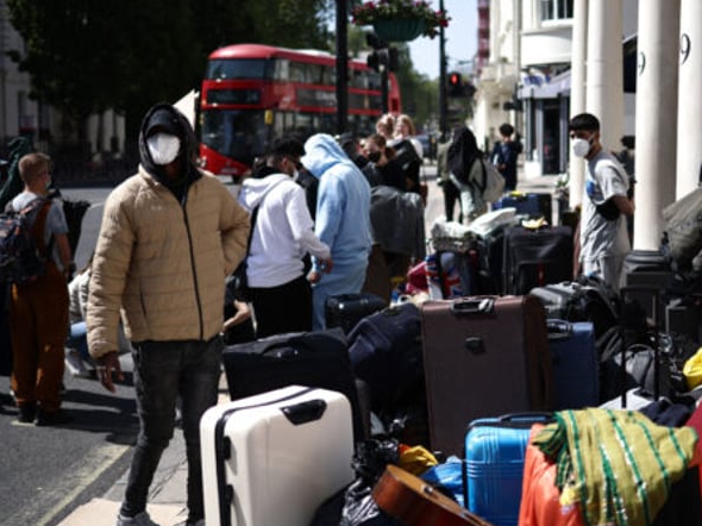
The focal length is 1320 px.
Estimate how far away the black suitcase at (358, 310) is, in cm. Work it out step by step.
Endpoints: (327, 329), (375, 295)
Real size ≈ 32.7 cm
Size in the image = sqrt((375 - 327)^2 + (329 - 295)^2) = 59 px
Distance from the camera = focal length * real size / size in the image = 1320 * 32.7 / 59 = 731.6 cm
